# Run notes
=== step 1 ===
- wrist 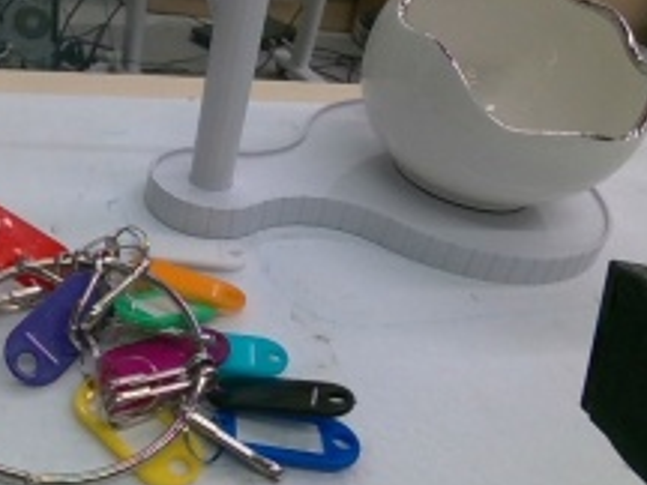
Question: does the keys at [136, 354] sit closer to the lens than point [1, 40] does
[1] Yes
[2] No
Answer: 1

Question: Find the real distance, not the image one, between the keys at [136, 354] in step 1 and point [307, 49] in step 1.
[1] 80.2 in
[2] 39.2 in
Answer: 1

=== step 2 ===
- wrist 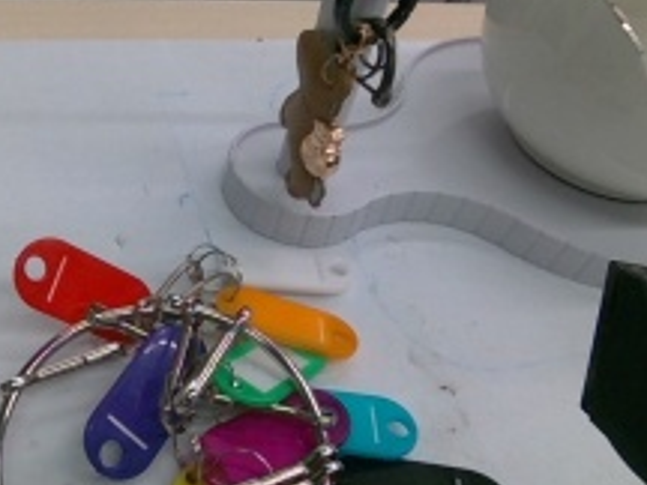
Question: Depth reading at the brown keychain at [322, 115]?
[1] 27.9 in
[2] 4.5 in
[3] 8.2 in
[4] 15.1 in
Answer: 3

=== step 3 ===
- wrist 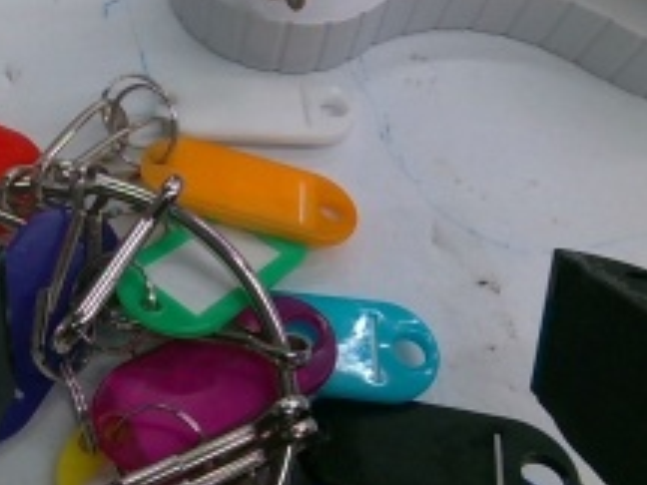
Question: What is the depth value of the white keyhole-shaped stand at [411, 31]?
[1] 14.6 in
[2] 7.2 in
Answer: 2

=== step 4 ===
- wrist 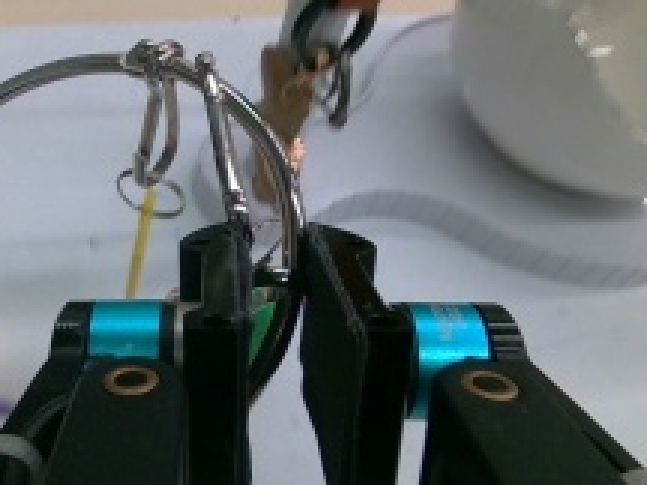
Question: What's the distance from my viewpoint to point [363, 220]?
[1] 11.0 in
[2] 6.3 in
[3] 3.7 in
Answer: 1

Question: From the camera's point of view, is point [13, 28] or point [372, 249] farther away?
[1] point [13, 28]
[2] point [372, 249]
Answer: 1

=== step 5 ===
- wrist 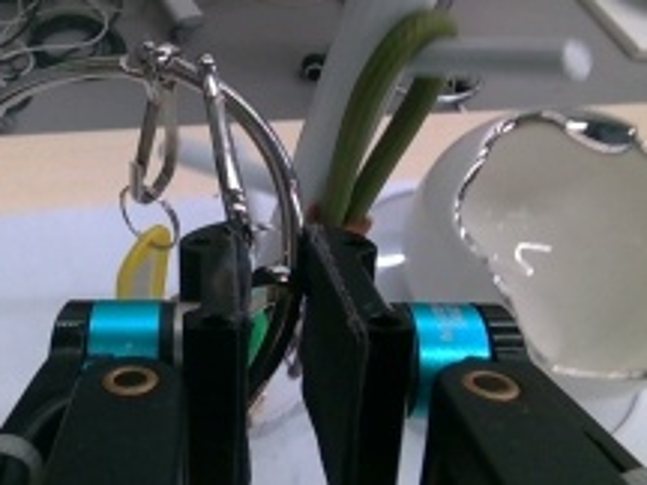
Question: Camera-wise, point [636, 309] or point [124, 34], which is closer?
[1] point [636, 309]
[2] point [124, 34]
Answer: 1

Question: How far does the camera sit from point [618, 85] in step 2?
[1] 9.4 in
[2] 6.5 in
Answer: 1

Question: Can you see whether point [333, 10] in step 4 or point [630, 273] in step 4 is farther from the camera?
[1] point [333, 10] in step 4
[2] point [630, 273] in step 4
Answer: 2

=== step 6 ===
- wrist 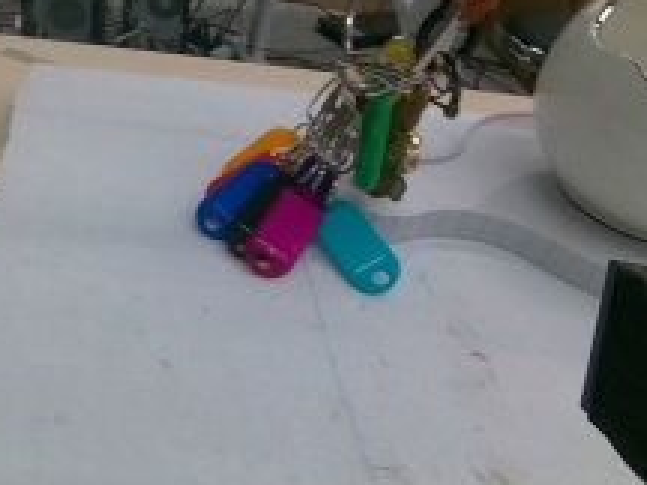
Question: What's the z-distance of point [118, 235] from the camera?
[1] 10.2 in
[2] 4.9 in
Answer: 1

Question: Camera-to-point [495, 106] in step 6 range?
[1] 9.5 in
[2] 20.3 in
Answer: 2

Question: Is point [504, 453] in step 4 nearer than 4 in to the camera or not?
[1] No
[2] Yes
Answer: 2

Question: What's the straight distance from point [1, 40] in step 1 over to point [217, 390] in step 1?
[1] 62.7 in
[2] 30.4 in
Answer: 1

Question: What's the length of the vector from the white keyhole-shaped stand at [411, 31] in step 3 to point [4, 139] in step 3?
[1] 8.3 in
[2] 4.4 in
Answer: 2

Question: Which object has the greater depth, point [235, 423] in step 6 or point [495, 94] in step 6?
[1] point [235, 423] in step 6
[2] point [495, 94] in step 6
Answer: 2

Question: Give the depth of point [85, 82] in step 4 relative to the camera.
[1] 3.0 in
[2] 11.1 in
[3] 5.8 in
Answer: 2

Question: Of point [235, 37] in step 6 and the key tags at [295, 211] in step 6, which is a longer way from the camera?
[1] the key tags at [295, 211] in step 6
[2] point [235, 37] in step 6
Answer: 2

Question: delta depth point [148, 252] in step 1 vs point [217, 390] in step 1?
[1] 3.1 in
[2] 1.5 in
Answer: 2

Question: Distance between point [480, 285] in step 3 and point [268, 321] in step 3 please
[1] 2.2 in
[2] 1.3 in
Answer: 1

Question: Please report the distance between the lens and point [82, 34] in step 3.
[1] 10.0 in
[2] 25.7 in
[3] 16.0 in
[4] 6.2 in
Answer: 4

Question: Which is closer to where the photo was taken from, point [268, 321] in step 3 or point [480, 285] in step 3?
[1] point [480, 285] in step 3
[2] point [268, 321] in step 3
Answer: 2

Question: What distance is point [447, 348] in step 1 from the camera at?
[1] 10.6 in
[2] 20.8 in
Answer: 1

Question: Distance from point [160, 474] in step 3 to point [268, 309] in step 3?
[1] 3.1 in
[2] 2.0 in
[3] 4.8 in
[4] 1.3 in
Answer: 4

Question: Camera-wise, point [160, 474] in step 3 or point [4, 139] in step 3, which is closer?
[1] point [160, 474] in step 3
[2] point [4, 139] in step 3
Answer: 1

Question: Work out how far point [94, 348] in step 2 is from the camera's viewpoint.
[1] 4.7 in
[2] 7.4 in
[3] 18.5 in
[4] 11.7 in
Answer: 2

